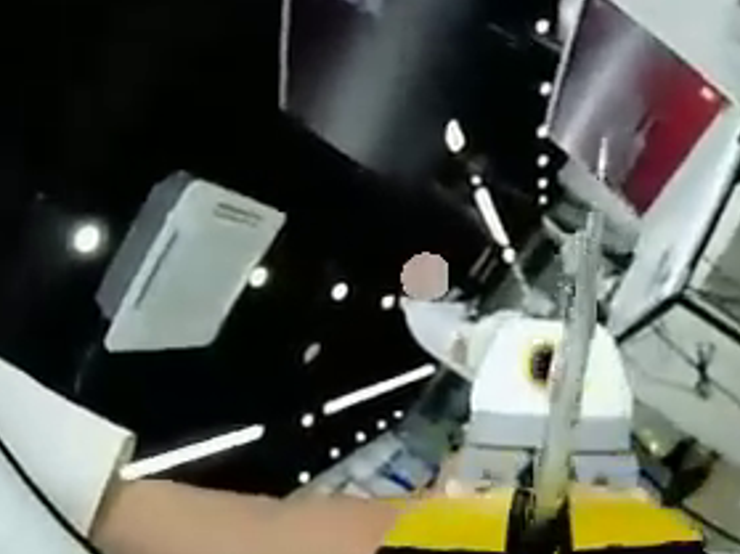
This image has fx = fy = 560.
extra depth of point column 173, row 9 over point column 298, row 38 (m): 1.2
point column 682, row 420 z distance from camera (m): 1.6
point column 181, row 314 camera depth (m): 2.9
point column 340, row 56 camera range (m): 0.8
straight-line distance point column 128, row 80 to point column 682, row 420 (m): 2.5
point column 173, row 9–point column 340, row 56 distance (m): 1.6
